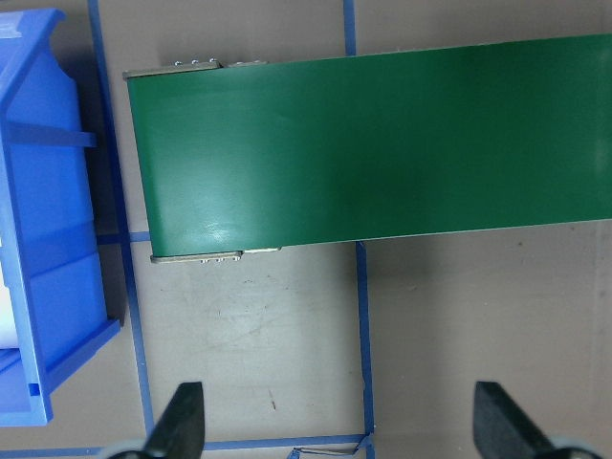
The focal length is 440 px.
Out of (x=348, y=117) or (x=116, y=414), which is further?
(x=116, y=414)

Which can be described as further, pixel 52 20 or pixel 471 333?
pixel 471 333

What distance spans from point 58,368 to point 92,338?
6.1cm

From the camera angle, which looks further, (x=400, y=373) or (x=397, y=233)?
(x=400, y=373)

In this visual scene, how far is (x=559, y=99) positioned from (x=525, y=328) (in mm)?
233

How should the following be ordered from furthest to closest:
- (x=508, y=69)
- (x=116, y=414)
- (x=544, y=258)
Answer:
(x=116, y=414)
(x=544, y=258)
(x=508, y=69)

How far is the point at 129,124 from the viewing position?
43.5 cm

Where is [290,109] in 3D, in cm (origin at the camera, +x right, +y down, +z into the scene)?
(-1.5, -10.0, 36.3)

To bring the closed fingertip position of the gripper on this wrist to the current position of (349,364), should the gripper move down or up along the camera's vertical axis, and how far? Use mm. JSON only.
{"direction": "down", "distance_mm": 84}

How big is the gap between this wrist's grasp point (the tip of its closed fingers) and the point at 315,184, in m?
0.233

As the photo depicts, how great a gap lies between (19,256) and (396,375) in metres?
0.364

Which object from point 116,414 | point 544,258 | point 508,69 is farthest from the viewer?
point 116,414

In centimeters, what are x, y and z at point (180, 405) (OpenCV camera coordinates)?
(-3.7, 5.0, 12.7)

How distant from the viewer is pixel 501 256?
44.9 cm

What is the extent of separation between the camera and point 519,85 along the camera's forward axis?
357 mm

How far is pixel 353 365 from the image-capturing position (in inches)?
18.55

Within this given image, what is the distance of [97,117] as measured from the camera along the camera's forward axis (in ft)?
1.424

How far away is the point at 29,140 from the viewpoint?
13.15 inches

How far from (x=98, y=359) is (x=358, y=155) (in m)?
0.349

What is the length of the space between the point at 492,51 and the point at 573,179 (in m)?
0.125

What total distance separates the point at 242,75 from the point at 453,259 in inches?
10.63

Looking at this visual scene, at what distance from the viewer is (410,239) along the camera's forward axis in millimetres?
449

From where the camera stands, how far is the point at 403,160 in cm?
36.7

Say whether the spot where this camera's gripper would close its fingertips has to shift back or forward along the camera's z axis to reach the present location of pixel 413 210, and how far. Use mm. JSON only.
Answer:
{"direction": "forward", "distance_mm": 212}

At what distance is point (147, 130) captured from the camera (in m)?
0.367

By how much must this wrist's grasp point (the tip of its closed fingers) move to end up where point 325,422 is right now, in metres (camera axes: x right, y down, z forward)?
(0.006, 0.150, 0.322)

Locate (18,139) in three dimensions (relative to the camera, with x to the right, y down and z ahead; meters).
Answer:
(-0.211, -0.067, 0.322)
